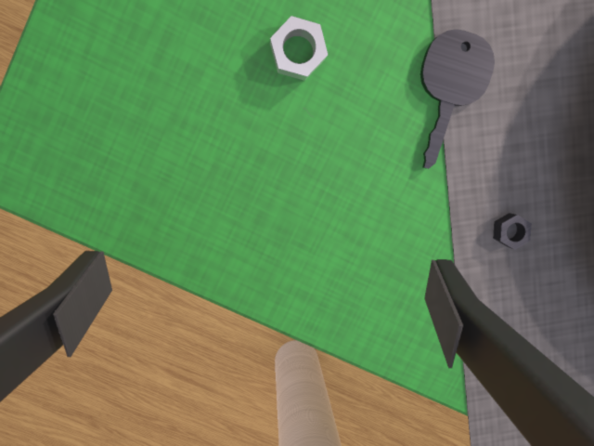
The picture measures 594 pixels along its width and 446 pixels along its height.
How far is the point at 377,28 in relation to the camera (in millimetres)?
179

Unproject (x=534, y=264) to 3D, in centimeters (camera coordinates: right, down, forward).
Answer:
(10.4, 1.8, 19.8)

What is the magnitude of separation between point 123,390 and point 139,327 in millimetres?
139

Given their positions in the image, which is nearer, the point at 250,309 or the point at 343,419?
the point at 250,309

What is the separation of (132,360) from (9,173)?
32.29 inches

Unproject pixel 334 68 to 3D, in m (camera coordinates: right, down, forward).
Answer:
(0.015, -0.062, 0.180)

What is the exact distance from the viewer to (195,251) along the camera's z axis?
18.7 cm

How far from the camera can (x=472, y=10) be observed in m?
0.180

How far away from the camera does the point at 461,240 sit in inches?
7.63

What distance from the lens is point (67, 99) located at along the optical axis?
0.175 metres

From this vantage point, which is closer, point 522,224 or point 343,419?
point 522,224

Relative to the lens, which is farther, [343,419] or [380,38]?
[343,419]

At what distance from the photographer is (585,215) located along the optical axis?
0.196m

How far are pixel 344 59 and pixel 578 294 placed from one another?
0.146 metres

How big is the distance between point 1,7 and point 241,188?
873mm

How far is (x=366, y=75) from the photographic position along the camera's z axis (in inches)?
7.16

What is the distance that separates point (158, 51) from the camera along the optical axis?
0.574 feet
